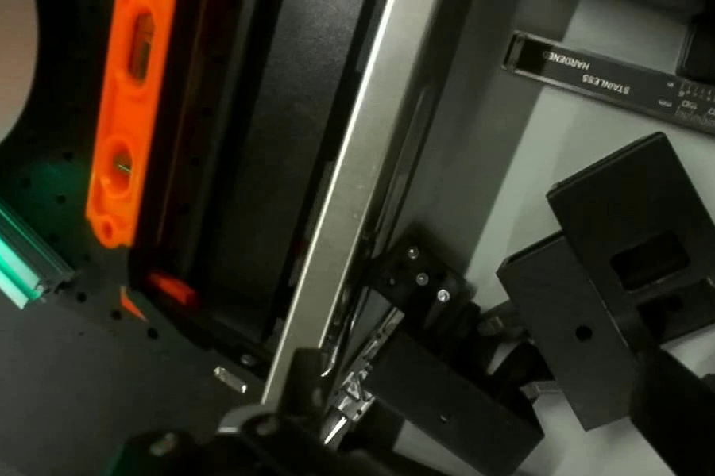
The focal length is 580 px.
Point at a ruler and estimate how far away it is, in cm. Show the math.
Pixel: (701, 99)
Endpoints: (687, 127), (700, 83)
Apparent size = √((700 - 687)² + (127 - 83)²) = 46 px
Physical size ≈ 1.7 cm
Depth = focal length × physical size / apparent size = 580 × 1.7 / 46 = 21.4 cm
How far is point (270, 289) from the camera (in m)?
0.309
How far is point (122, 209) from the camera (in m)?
0.284
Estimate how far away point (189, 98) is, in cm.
27.3
